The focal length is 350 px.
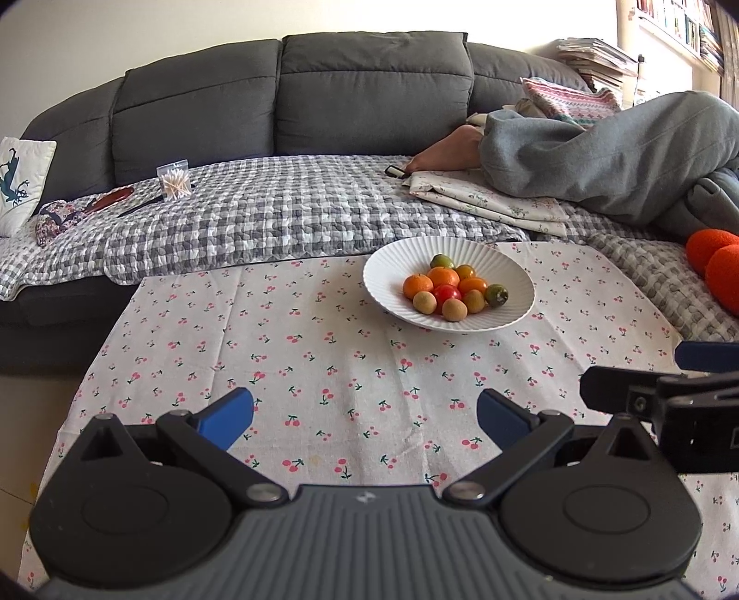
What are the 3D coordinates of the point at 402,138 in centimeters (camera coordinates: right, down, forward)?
(10.7, -48.5, 88.5)

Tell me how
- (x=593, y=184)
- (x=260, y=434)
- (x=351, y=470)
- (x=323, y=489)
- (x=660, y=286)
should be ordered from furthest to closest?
(x=593, y=184)
(x=660, y=286)
(x=260, y=434)
(x=351, y=470)
(x=323, y=489)

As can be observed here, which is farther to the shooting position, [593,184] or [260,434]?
[593,184]

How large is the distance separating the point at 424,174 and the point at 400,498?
2.328 ft

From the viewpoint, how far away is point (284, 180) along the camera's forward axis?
0.683 m

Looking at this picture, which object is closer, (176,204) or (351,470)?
(351,470)

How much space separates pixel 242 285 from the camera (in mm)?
472

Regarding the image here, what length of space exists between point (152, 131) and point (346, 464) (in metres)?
1.105

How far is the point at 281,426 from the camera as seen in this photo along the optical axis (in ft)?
0.963

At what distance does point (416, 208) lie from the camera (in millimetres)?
560

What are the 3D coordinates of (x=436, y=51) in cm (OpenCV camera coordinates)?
(21.8, -79.4, 81.8)

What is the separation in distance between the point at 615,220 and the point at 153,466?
0.818 metres

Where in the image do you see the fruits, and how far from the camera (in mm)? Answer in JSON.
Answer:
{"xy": [453, 291], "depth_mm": 391}

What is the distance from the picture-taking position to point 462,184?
0.634 m

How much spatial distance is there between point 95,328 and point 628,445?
0.767 metres

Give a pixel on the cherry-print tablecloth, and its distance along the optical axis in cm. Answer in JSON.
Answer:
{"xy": [324, 369], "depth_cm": 34.9}

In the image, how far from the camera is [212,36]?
0.856 m

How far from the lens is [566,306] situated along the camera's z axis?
16.61 inches

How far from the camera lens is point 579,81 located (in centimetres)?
87.6
